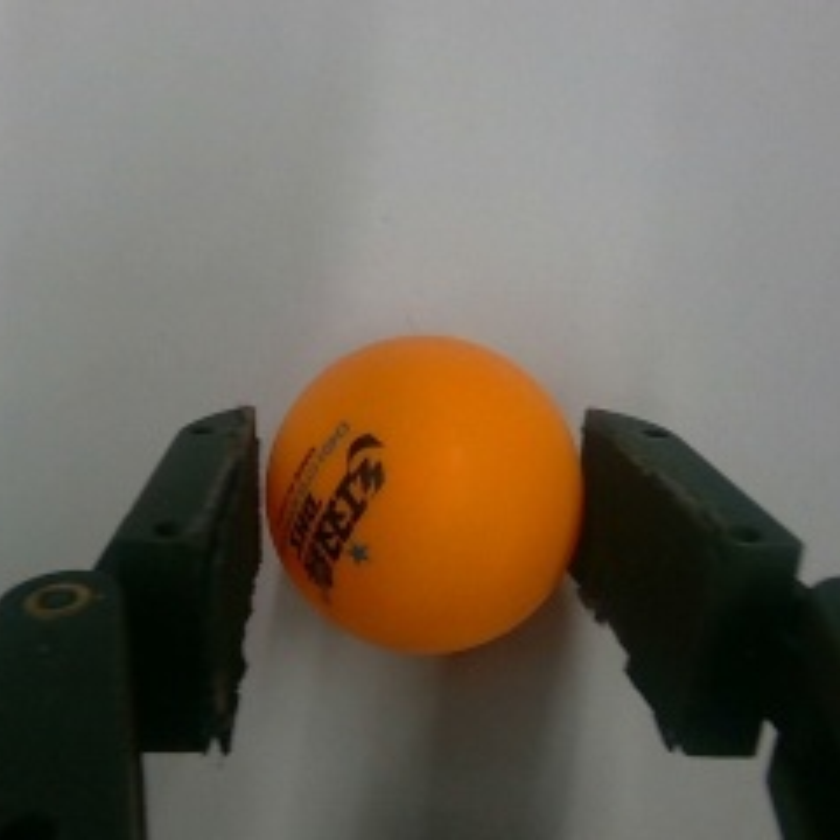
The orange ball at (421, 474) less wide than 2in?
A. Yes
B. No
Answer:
A. Yes
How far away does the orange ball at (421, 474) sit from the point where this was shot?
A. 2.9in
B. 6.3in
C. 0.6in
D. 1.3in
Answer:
A. 2.9in
